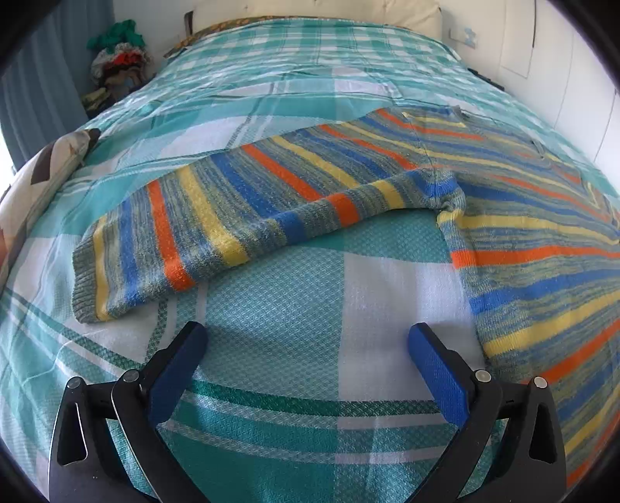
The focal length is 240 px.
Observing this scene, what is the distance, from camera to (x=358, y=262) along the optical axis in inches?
4.14

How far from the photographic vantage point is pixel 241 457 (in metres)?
0.06

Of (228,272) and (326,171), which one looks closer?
(228,272)

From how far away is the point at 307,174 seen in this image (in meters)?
0.14

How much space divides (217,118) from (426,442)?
1.008 feet

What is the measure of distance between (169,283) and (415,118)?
0.870ft

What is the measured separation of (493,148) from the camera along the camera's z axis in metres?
0.18

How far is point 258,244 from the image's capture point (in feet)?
0.35

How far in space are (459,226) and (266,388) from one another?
12.2 centimetres

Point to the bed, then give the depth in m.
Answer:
[271,387], 0.077 m

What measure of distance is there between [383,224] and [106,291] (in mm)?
154

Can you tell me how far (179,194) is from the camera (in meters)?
0.13

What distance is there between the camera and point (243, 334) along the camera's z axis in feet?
0.29

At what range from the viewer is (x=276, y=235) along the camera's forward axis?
0.11 m

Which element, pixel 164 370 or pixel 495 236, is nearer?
pixel 164 370

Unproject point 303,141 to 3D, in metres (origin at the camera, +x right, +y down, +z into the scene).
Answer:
(-0.002, -0.090, 0.170)

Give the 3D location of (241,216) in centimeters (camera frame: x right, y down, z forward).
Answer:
(-3.3, -2.0, 11.7)

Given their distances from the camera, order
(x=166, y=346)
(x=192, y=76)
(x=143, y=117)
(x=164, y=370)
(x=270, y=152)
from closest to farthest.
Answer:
(x=164, y=370) < (x=166, y=346) < (x=270, y=152) < (x=143, y=117) < (x=192, y=76)
